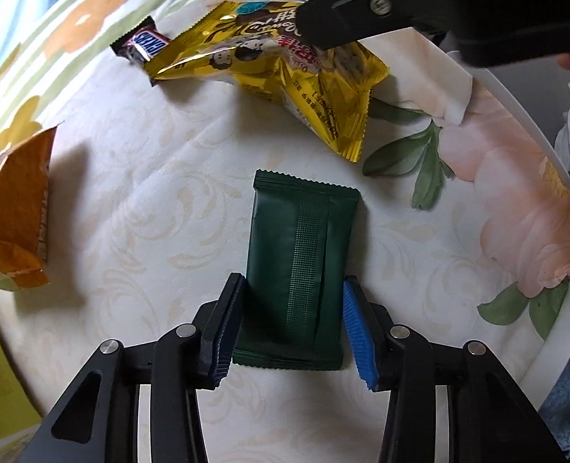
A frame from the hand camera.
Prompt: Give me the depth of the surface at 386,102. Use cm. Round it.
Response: It's roughly 14 cm from the lens.

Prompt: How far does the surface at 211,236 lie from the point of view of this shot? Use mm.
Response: Roughly 133 mm from the viewpoint.

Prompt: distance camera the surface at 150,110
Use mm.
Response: 146 mm from the camera.

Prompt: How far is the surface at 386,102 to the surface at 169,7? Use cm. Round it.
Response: The distance is about 50 cm.

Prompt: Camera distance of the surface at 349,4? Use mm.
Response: The camera is 46 mm from the surface at 349,4.

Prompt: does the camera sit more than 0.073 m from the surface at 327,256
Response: yes

